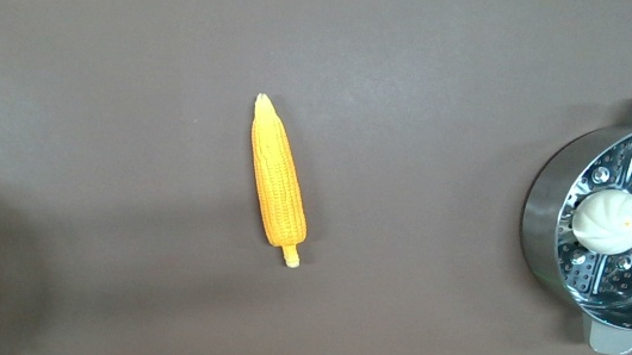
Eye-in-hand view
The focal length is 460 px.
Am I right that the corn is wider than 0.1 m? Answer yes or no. no
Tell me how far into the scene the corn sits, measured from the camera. By my estimate, the corn is 0.538 m from the camera.
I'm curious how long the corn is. At its longest, the corn measures roughly 0.210 m.
